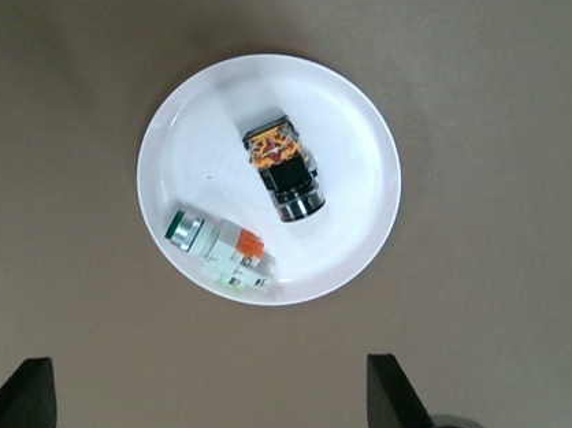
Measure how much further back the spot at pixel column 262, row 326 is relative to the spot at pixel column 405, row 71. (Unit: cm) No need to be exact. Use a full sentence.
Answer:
The depth offset of the spot at pixel column 262, row 326 relative to the spot at pixel column 405, row 71 is 7cm.
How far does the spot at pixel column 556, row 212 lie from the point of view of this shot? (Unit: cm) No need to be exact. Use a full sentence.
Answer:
The distance from the camera to the spot at pixel column 556, row 212 is 39cm.
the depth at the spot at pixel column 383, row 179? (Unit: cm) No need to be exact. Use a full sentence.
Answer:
The spot at pixel column 383, row 179 is at a depth of 38cm.
